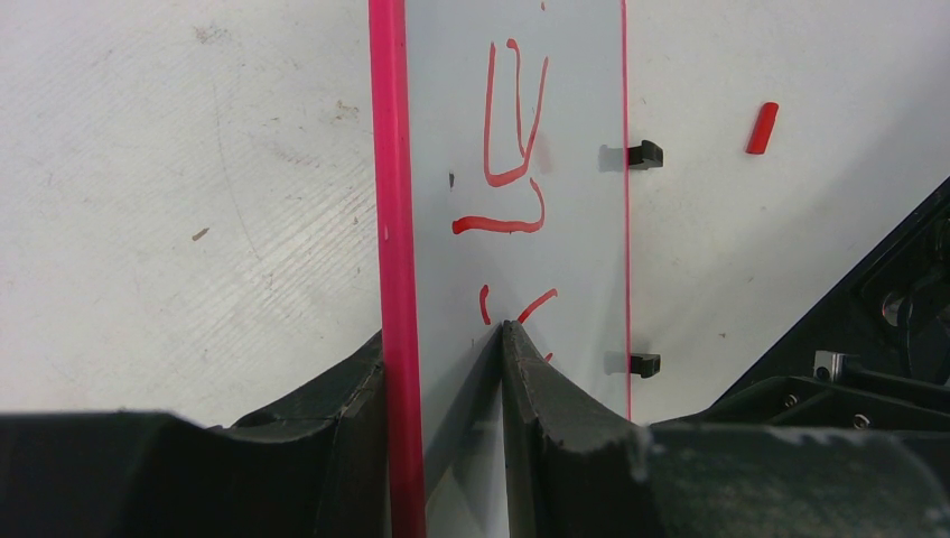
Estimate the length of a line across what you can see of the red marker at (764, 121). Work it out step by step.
Physical size ≈ 4.1 cm
Edge pixels: (754, 154), (771, 103)
Size in pixels = √((771 − 754)² + (154 − 103)²) = 54 px
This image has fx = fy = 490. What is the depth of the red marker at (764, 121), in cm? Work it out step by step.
Depth = focal length × physical size / size in pixels = 490 × 4.1 / 54 = 37.2 cm
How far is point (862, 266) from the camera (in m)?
0.398
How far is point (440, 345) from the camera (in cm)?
11.2
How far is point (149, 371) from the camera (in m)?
0.316
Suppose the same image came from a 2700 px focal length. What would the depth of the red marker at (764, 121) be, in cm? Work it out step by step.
Depth = focal length × physical size / size in pixels = 2700 × 4.1 / 54 = 205.0 cm
